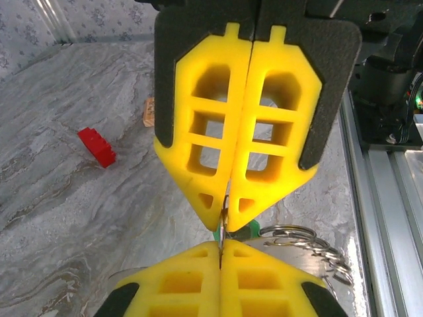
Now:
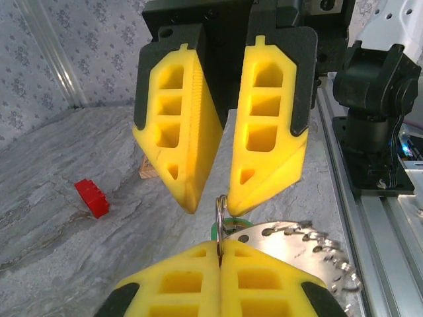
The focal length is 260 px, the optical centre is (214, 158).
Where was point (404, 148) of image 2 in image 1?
[417, 100]
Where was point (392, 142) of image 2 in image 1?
[411, 96]
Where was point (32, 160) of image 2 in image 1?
[26, 104]
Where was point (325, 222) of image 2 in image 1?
[332, 175]
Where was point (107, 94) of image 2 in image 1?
[97, 28]
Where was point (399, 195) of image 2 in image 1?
[406, 151]
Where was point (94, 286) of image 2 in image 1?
[111, 233]
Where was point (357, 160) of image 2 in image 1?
[368, 112]
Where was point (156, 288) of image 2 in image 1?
on the gripper
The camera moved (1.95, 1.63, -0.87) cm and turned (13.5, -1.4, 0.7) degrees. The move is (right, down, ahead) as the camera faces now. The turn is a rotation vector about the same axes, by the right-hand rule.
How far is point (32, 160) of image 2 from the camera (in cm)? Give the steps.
Same point in image 1: (26, 104)
Lens distortion: small
Without the rotation = (26, 104) rotated by (-13.5, 1.4, -0.7) degrees = (39, 169)
Disparity in y = 169 - 160 = 9 px, too small to triangulate
Estimated depth: about 54.1 cm
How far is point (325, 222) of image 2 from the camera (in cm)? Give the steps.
Same point in image 1: (332, 175)
Lens distortion: small
Without the rotation = (332, 175) rotated by (-13.5, 1.4, -0.7) degrees = (346, 238)
Disparity in x = 346 - 325 = 21 px
Pixels from centre = 346 - 214 = 132 px
Depth = (focal length * move right - pixels from centre * move ahead) / disparity = (260 * 1.95 - 132 * (-0.87)) / 21 = (507 - (-114.84)) / 21 = 621.84 / 21 = 29.6 cm
